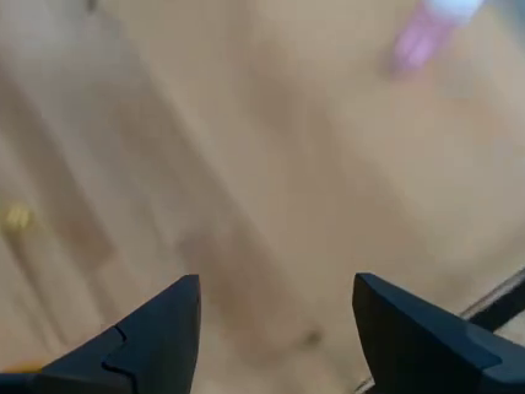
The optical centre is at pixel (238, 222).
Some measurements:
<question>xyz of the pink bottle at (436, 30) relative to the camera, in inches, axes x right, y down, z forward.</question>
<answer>(3.7, -3.7, 7.7)</answer>
